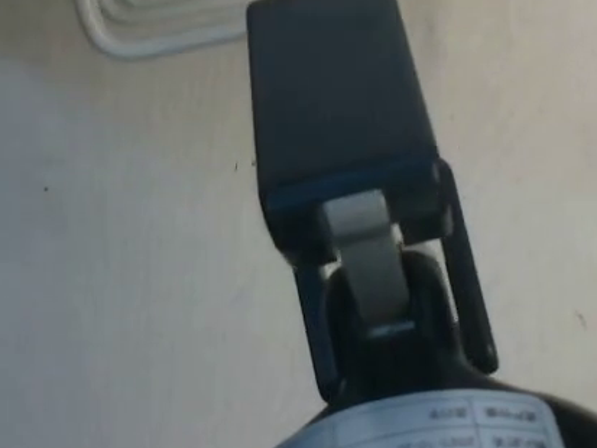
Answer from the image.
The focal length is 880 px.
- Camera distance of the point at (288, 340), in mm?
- Roughly 579 millimeters.
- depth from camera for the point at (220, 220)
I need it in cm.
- Roughly 55.1 centimeters.
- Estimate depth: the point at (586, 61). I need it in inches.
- Roughly 21.6 inches.
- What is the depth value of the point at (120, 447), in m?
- Roughly 0.587 meters.
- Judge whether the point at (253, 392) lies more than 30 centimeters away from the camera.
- Yep.
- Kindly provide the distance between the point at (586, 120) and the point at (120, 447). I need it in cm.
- Roughly 36.8 centimeters.
